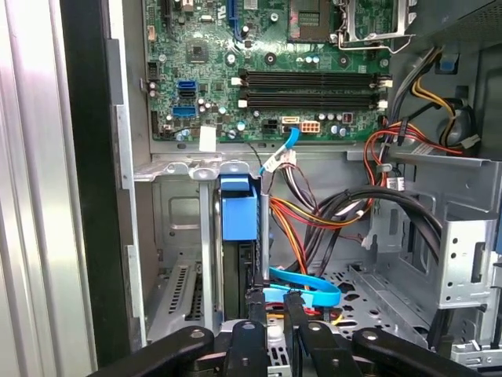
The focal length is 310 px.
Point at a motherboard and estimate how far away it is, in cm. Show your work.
Pixel: (253, 70)
Edges: (147, 71), (387, 71)
Span in the image = 387 - 147 = 240 px
True span: about 25.1 cm
Depth = focal length * true span / span in the image = 310 * 25.1 / 240 = 32.4 cm
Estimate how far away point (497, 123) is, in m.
0.337
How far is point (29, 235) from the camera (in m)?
0.342
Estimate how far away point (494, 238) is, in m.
0.207
